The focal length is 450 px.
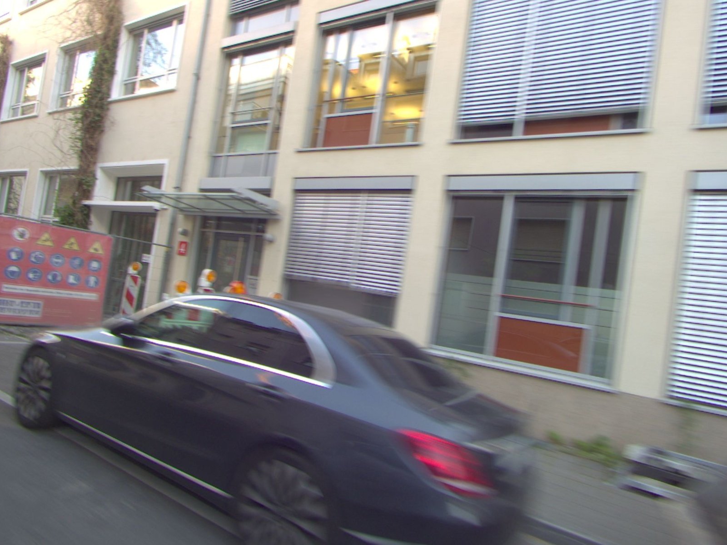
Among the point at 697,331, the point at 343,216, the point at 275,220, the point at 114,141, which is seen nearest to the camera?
the point at 697,331

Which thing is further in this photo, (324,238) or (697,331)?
(324,238)

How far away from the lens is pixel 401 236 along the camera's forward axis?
24.3ft

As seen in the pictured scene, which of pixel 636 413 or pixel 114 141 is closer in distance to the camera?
pixel 636 413

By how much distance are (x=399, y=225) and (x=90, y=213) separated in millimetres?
9653

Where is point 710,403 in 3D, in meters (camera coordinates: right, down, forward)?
(3.96, 1.44, 5.10)

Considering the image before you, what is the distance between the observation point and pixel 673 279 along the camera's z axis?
17.7 ft

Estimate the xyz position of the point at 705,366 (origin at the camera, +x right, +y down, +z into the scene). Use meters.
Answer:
(3.97, 1.05, 5.20)

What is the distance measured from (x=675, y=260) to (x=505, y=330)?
2216 millimetres

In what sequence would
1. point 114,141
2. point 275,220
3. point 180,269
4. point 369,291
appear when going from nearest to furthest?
1. point 369,291
2. point 275,220
3. point 180,269
4. point 114,141

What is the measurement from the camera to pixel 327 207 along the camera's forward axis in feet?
27.1

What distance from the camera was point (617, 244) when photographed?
34.6ft

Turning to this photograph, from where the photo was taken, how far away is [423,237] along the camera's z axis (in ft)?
23.3

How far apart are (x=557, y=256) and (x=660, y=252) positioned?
6.35m

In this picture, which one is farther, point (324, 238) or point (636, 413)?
point (324, 238)

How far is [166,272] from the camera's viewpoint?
10.3 m

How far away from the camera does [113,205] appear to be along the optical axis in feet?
37.8

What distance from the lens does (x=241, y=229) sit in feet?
37.8

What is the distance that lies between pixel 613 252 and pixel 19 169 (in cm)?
1850

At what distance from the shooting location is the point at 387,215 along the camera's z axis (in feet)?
24.8

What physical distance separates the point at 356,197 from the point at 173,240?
195 inches

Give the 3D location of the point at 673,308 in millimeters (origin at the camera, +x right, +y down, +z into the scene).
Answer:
(3701, 415, 5359)

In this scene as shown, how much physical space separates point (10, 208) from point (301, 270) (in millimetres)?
15611
